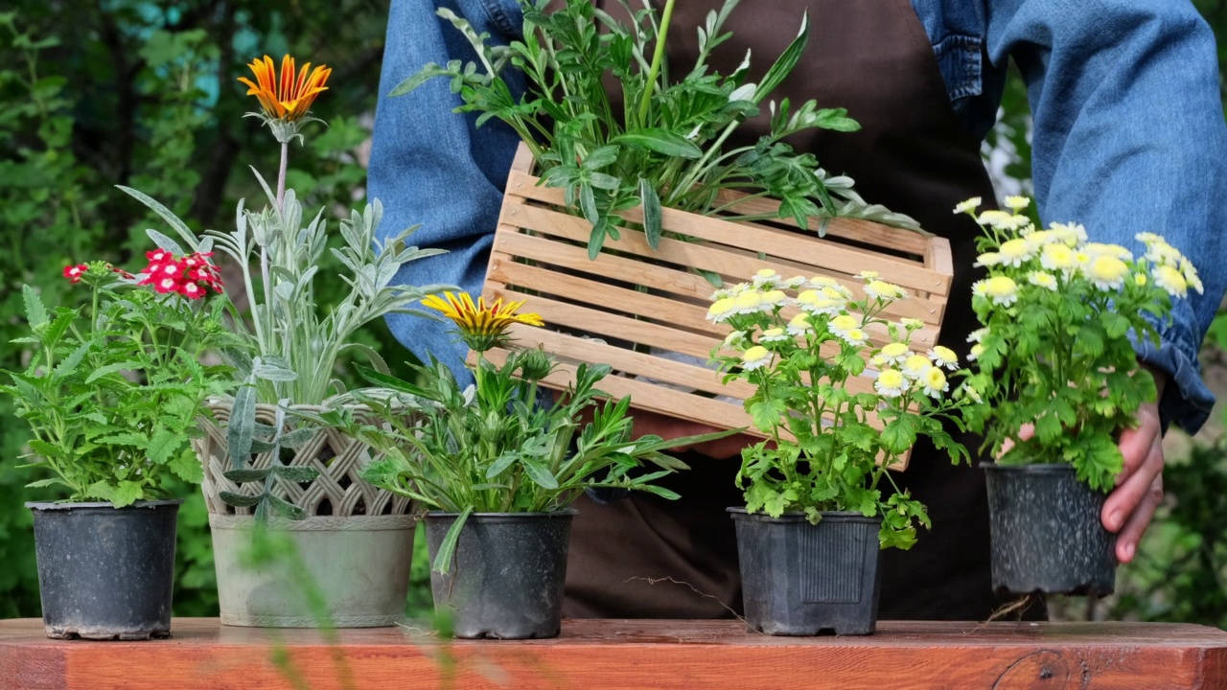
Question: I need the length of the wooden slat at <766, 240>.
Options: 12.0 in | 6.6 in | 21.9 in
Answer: 12.0 in

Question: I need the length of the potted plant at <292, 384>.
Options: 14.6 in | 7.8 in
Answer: 14.6 in

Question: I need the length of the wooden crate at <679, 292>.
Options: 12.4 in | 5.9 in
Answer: 12.4 in

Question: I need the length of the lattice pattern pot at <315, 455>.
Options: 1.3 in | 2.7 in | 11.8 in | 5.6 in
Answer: 5.6 in

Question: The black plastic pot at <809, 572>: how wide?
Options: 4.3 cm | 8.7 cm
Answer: 8.7 cm

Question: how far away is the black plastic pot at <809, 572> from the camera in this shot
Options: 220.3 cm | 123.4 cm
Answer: 123.4 cm

